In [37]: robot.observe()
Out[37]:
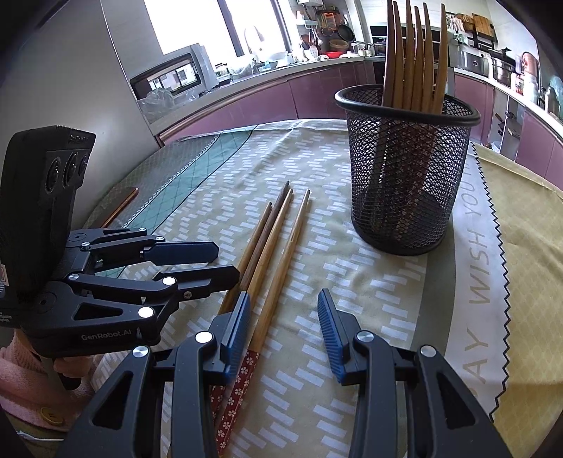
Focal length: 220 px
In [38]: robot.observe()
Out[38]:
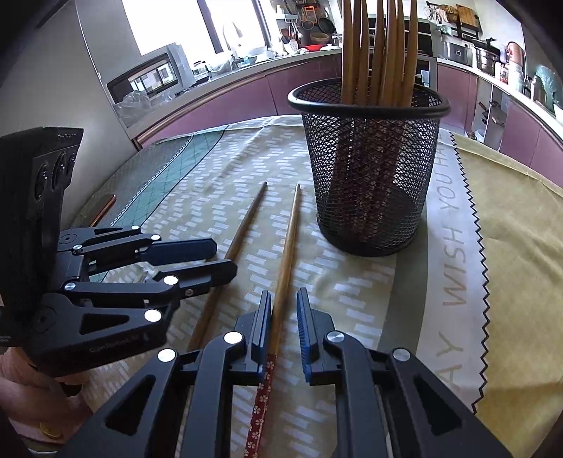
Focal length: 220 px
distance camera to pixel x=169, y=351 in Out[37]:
2.9 inches
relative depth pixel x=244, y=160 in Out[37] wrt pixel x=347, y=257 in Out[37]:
5.4 inches
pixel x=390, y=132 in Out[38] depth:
2.8 inches
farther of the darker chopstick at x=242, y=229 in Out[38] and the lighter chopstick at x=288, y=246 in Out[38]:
the darker chopstick
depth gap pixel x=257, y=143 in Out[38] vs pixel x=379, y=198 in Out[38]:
6.4 inches
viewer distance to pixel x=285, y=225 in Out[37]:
7.1 inches
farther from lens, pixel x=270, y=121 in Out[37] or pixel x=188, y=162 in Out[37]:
pixel x=270, y=121 in Out[37]
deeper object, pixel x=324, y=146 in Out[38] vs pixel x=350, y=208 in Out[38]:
pixel x=350, y=208 in Out[38]
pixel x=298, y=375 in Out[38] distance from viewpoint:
3.9 inches
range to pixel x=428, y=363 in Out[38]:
3.2 inches
